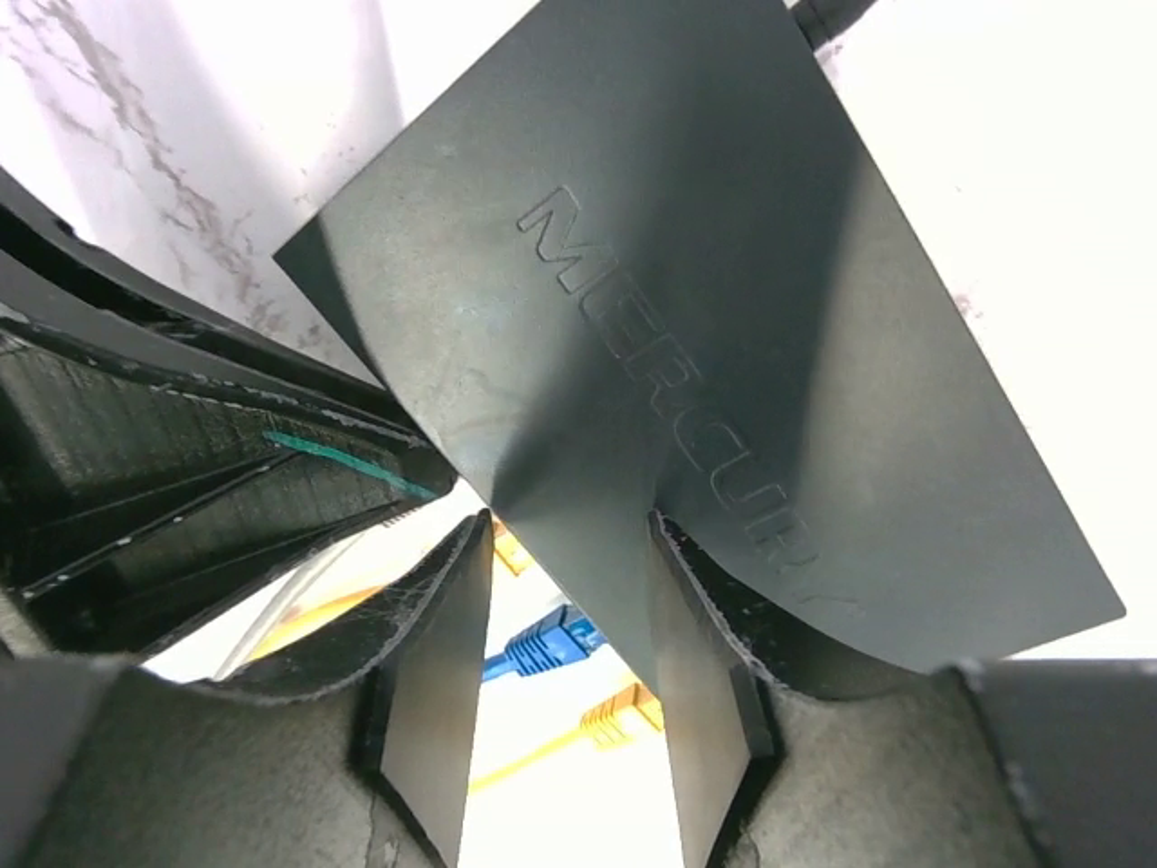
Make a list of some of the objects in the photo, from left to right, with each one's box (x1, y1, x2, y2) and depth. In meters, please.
black Mercury router: [278, 0, 1123, 680]; 0.126 m
yellow ethernet cable: [468, 682, 663, 794]; 0.193 m
blue ethernet cable: [483, 604, 606, 682]; 0.183 m

